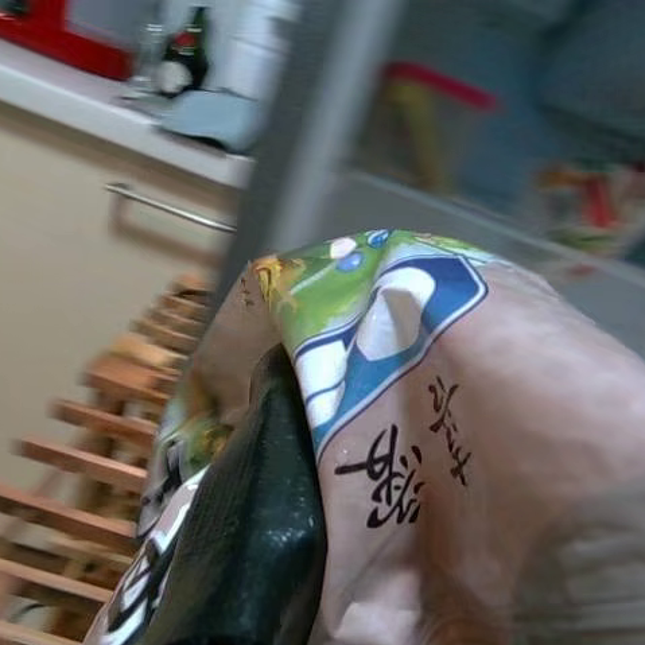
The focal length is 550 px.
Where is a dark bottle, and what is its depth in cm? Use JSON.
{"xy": [183, 66], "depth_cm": 100.6}
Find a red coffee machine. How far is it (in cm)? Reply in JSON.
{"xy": [90, 34], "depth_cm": 91.0}
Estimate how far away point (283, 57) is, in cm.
22.0
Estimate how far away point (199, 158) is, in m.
0.646
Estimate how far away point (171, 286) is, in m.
0.712
